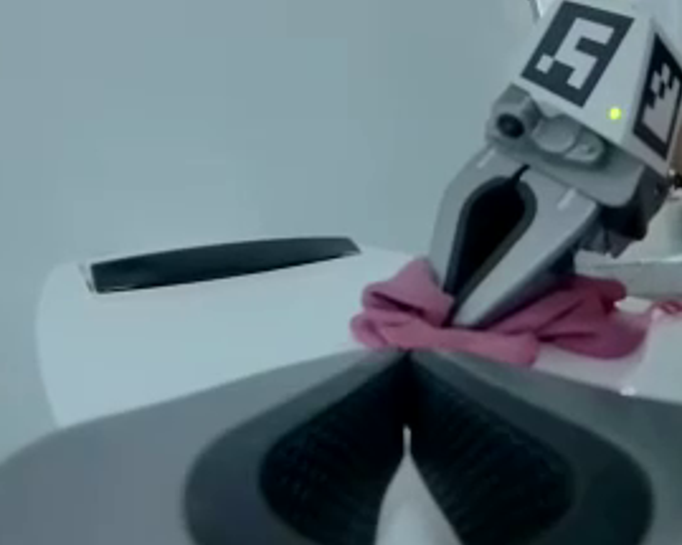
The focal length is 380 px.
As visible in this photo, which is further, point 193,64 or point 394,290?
point 193,64

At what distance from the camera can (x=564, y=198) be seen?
172mm

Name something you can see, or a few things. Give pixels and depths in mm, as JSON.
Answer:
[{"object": "cloth", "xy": [553, 325], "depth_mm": 186}]

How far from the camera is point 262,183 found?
71.1cm

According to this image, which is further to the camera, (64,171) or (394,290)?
(64,171)

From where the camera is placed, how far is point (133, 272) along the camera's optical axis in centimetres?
32.3

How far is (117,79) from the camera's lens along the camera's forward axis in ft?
1.643

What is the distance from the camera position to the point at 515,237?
18.7 cm

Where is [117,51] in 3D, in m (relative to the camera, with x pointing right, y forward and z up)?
(-0.360, 0.491, 0.315)

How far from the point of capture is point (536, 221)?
0.593 feet

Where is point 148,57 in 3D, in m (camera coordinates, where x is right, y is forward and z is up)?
(-0.325, 0.526, 0.326)

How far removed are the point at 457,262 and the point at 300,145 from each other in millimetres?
629

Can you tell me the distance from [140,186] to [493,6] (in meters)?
1.746

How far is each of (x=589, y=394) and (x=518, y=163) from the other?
0.154 meters

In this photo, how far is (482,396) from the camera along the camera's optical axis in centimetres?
8.7

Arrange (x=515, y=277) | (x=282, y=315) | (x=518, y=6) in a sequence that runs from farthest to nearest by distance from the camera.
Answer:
1. (x=518, y=6)
2. (x=282, y=315)
3. (x=515, y=277)

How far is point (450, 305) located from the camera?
7.69 inches
